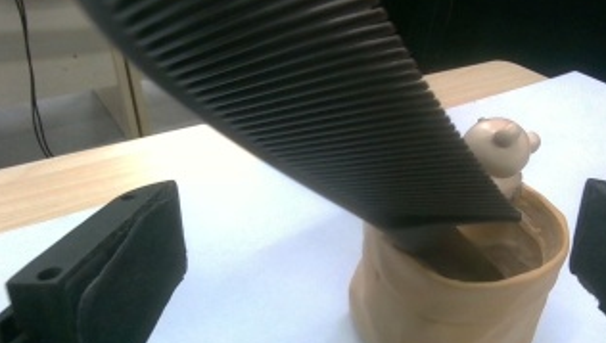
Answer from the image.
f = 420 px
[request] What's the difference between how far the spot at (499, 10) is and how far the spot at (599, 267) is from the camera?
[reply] 114.6 centimeters
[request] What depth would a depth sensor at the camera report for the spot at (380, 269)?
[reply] 15.0 centimeters
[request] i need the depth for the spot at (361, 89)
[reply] 6.9 centimeters
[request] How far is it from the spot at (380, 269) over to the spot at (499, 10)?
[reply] 132.2 centimeters
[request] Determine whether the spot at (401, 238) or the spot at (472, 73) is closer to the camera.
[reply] The spot at (401, 238)
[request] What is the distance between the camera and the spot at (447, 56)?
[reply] 144.8 centimeters
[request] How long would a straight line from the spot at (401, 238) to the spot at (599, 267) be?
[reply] 6.1 centimeters
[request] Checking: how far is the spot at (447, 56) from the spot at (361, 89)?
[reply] 152.2 centimeters
